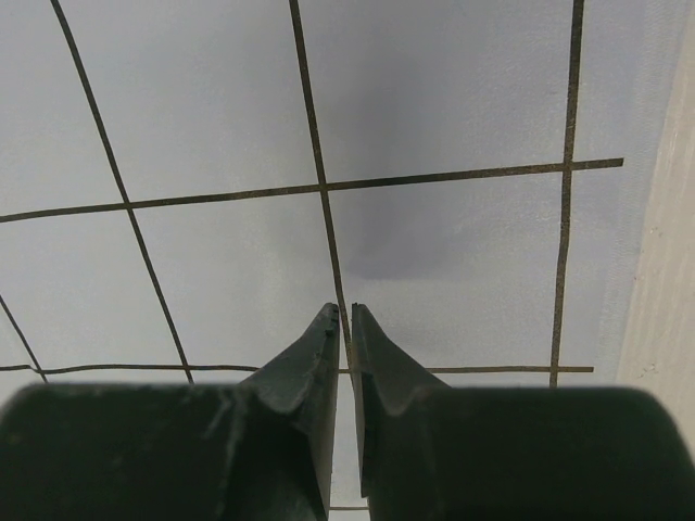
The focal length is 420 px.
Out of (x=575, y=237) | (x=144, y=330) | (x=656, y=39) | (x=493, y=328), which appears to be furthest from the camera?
(x=144, y=330)

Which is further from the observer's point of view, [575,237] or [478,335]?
[478,335]

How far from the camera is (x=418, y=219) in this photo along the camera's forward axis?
0.157 meters

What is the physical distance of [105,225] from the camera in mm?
182

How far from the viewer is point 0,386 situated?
0.241m

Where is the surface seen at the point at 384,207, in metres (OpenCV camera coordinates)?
(0.013, -0.021, 0.157)

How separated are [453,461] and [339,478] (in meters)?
0.220

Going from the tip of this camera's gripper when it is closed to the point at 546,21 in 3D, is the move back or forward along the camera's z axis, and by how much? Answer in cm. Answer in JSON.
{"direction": "back", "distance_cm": 2.7}

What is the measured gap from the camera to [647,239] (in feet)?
0.470

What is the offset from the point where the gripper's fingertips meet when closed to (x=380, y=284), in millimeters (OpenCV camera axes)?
(14, -9, 21)

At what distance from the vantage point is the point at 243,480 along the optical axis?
3.4cm

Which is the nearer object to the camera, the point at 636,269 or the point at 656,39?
the point at 656,39

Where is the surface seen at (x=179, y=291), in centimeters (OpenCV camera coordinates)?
(-7.6, 1.3, 19.0)

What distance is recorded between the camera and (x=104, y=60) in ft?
0.498

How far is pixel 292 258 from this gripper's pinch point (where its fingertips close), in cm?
3.8

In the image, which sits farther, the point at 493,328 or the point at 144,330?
the point at 144,330

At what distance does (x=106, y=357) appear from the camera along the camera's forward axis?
8.46 inches

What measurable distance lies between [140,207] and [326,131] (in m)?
0.086

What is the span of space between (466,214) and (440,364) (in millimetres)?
67

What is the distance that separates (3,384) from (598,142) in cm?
31.6

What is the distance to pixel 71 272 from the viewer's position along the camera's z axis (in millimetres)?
196

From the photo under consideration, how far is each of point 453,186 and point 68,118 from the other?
150 mm

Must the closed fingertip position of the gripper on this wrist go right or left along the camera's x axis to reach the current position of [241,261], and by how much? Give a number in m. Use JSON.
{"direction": "left", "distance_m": 0.044}

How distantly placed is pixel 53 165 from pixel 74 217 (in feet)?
0.075

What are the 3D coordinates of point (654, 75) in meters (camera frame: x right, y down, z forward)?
(0.090, -0.056, 0.124)

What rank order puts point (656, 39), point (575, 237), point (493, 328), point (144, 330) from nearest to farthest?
point (656, 39)
point (575, 237)
point (493, 328)
point (144, 330)

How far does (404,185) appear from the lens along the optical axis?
0.500ft
